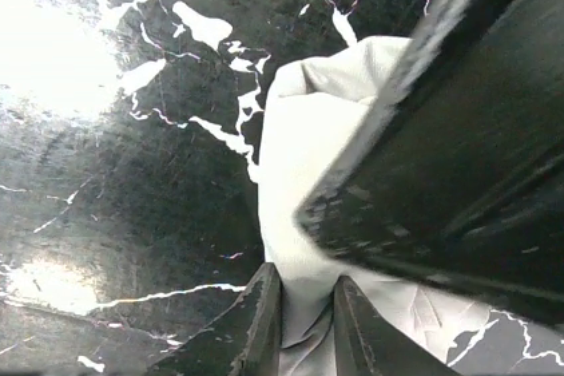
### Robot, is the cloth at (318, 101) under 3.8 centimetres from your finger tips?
no

